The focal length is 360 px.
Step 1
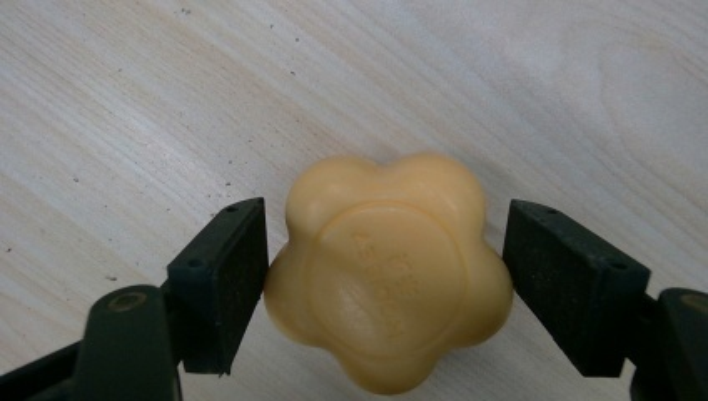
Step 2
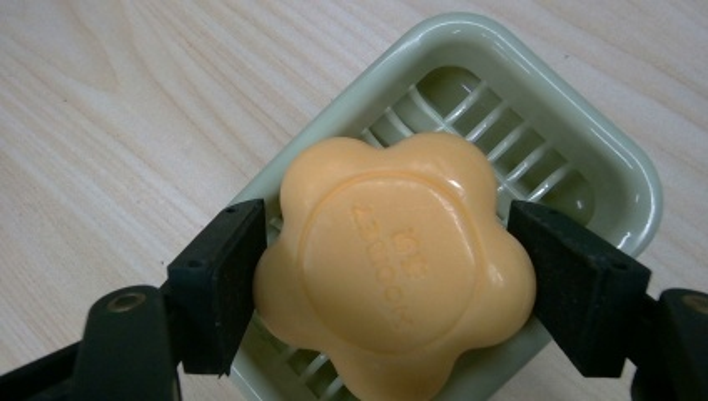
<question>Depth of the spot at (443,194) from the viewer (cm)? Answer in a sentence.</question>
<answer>I'd estimate 7.0cm.</answer>
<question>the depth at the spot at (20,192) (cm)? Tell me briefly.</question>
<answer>Around 15.0cm.</answer>
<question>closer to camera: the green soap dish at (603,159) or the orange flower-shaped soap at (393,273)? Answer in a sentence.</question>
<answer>The orange flower-shaped soap is nearer.</answer>
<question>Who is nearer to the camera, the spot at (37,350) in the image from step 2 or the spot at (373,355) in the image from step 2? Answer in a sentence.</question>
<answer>It's the spot at (373,355) in the image from step 2.</answer>
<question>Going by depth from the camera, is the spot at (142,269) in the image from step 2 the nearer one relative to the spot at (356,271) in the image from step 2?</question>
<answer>No.</answer>
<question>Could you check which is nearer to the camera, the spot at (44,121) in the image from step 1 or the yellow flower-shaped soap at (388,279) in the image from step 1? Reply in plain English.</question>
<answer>Should be the yellow flower-shaped soap at (388,279) in the image from step 1.</answer>
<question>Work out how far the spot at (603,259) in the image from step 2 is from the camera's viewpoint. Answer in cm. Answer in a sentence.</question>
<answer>Its depth is about 6.5cm.</answer>
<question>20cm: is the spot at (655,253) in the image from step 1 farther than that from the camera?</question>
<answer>No.</answer>
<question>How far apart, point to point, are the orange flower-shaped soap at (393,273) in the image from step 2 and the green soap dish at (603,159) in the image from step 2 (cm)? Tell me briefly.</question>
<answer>Roughly 7.2cm.</answer>
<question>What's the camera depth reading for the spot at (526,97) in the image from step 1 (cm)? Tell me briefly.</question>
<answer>11.3cm.</answer>
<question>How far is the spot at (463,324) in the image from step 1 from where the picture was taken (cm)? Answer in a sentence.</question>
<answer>I'd estimate 7.4cm.</answer>
